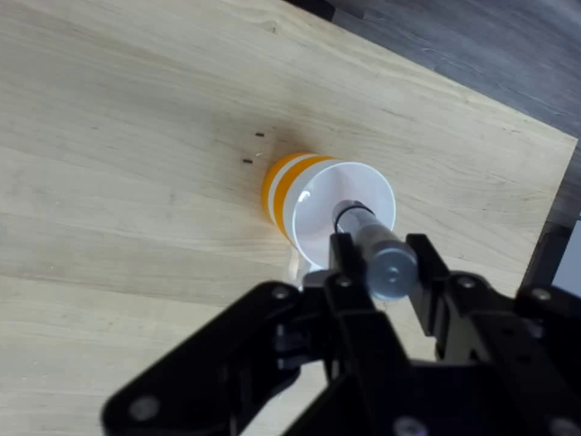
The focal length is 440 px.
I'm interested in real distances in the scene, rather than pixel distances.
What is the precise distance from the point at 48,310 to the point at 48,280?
0.02 m

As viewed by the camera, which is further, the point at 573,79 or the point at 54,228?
the point at 573,79

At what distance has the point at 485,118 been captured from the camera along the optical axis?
39.7 centimetres

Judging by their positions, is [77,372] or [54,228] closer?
[54,228]

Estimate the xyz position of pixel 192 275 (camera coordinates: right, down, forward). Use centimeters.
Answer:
(-7.5, 4.4, 34.0)

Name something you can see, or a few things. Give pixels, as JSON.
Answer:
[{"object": "mug", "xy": [319, 208]}]

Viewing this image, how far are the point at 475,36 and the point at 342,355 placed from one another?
5.029 feet

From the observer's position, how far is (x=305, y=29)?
324 mm

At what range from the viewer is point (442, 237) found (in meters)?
0.41

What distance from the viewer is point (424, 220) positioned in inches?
15.82

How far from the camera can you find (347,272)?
0.438 ft

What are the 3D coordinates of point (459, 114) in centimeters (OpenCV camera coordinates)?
(14.9, -9.1, 38.7)

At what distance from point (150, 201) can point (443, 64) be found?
50.75 inches

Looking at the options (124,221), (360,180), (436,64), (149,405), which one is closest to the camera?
(149,405)

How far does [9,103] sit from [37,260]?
10.1 centimetres

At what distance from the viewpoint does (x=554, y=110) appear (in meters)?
1.56

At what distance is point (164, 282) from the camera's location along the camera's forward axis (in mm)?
334

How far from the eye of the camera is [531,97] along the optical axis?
1.52 m
